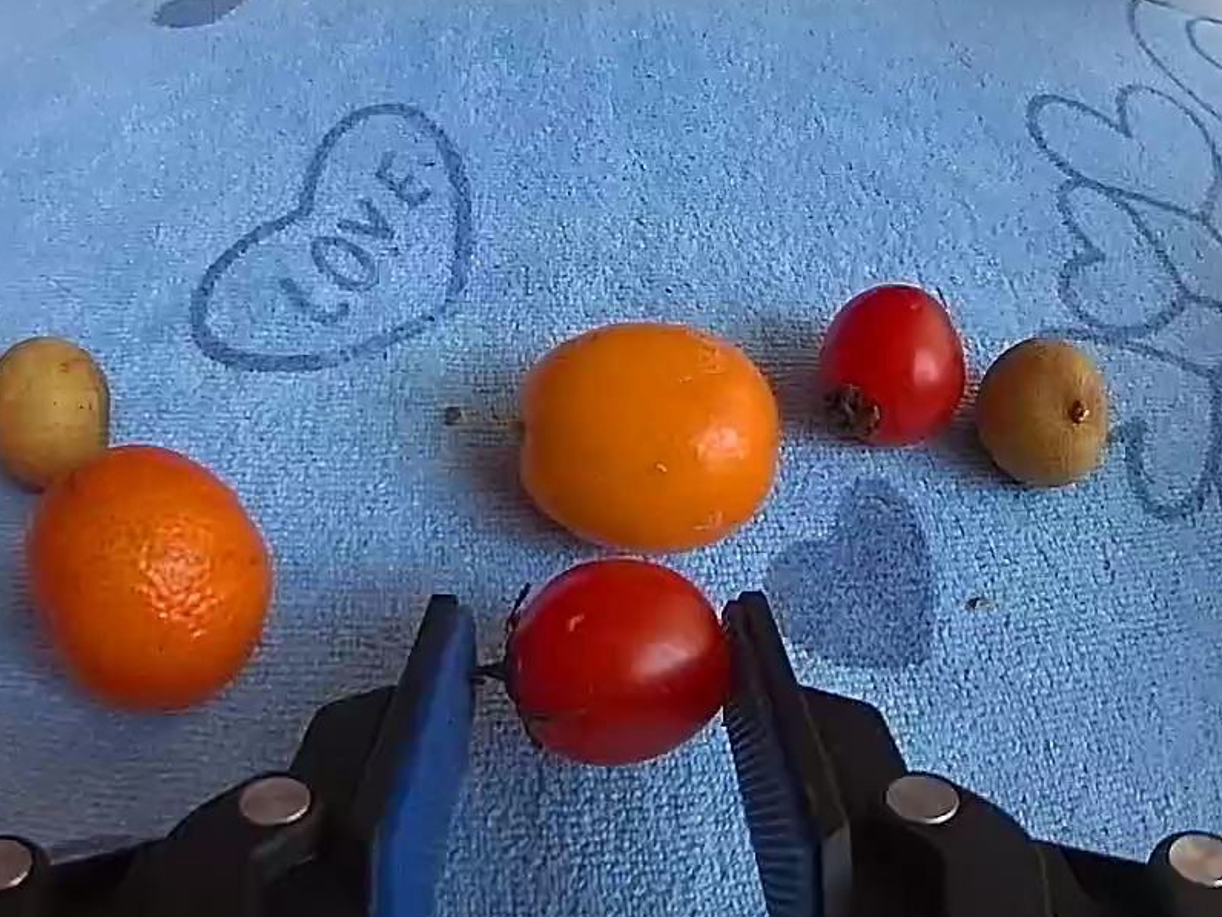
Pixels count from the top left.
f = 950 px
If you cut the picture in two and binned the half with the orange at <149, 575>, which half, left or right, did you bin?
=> left
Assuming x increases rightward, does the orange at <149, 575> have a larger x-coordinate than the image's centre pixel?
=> no
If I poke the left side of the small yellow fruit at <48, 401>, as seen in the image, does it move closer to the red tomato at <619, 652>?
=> yes
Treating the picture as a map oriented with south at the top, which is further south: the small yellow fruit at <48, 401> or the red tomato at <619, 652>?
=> the small yellow fruit
